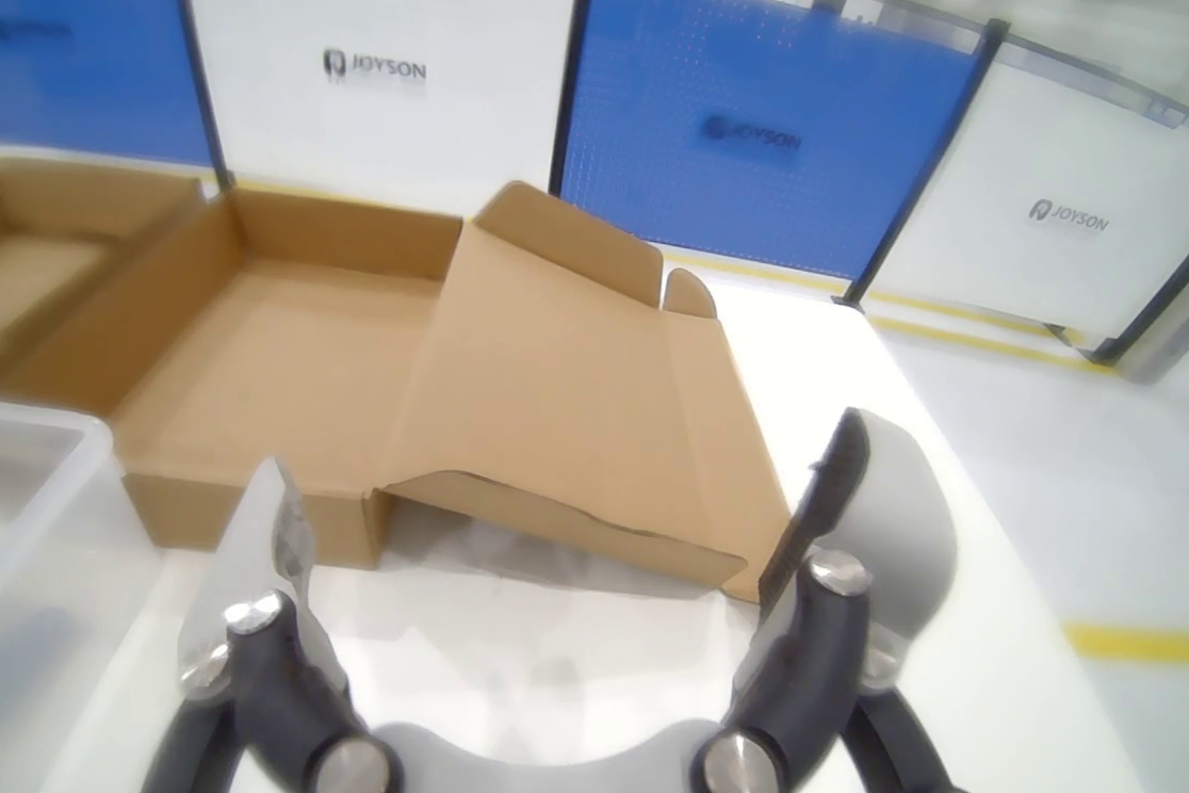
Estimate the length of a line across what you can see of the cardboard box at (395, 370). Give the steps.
Actual size: about 49.3 cm
Opposite edges: (42, 341), (747, 400)
Apparent size = sqrt((747 - 42)^2 + (400 - 341)^2) = 707 px
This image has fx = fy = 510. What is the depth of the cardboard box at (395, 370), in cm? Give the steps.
Depth = focal length * actual size / apparent size = 510 * 49.3 / 707 = 35.6 cm
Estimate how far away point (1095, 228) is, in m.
2.215
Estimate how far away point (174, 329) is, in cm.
39.0
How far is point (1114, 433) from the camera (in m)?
2.169
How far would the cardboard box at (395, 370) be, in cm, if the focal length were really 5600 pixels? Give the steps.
Depth = focal length * actual size / apparent size = 5600 * 49.3 / 707 = 390.5 cm
